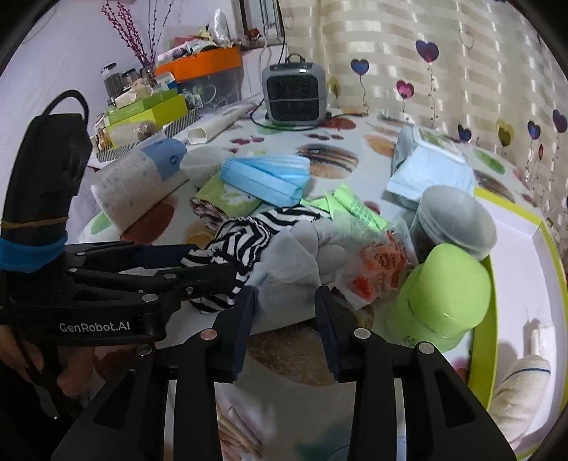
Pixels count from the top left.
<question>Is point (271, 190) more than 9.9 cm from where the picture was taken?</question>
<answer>Yes</answer>
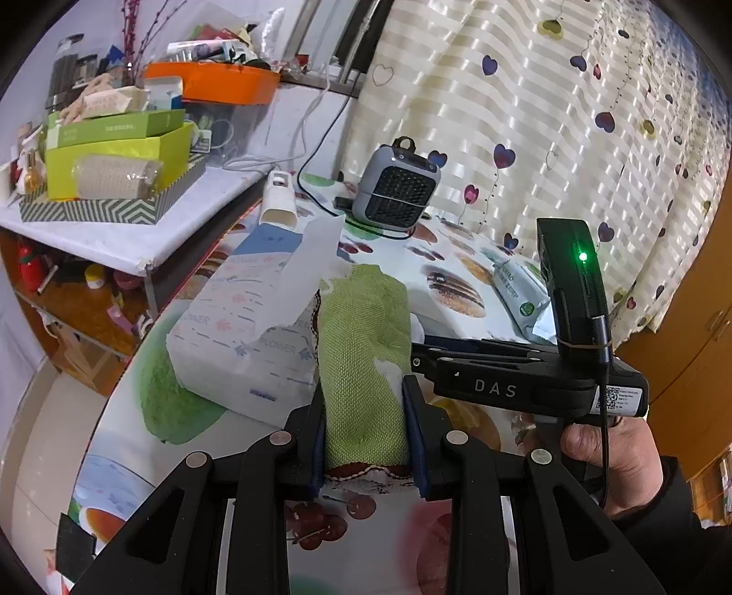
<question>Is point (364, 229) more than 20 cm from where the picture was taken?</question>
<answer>Yes</answer>
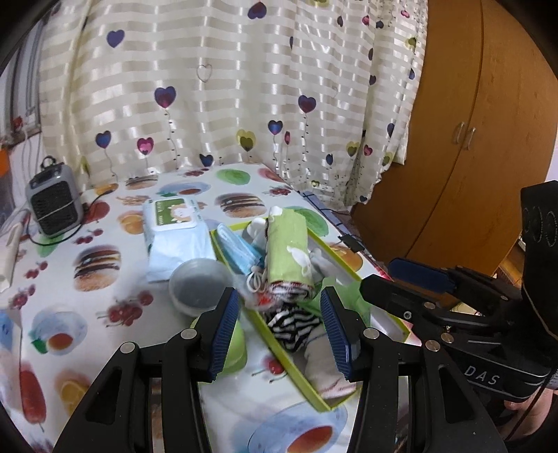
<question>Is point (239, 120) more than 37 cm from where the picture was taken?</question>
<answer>Yes</answer>
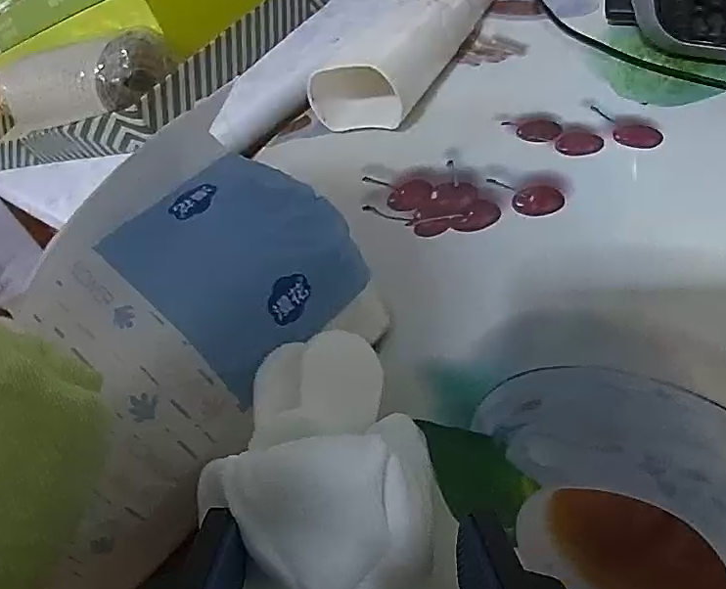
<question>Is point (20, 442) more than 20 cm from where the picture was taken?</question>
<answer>No</answer>
